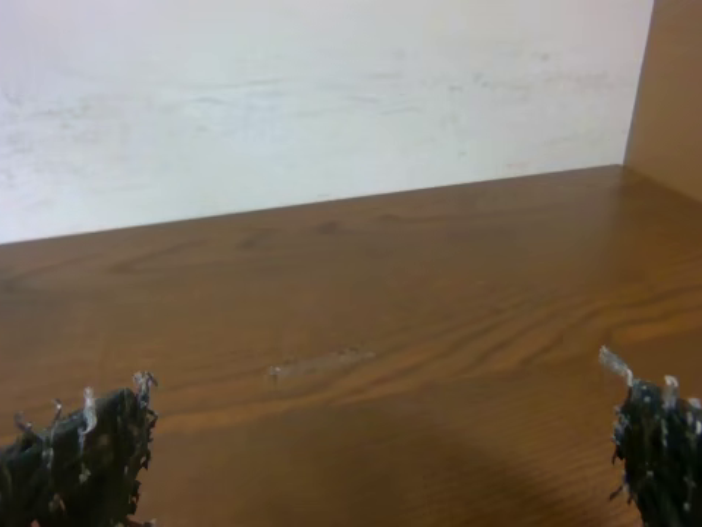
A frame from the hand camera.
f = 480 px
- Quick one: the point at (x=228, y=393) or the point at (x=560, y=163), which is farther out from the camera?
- the point at (x=560, y=163)
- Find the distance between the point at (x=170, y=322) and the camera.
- 41.7cm
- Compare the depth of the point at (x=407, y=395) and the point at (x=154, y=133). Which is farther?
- the point at (x=154, y=133)
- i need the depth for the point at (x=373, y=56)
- 55.1cm
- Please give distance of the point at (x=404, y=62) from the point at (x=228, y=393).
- 42.5cm
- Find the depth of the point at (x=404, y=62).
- 56.0cm
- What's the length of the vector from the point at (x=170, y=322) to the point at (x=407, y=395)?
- 21.9cm
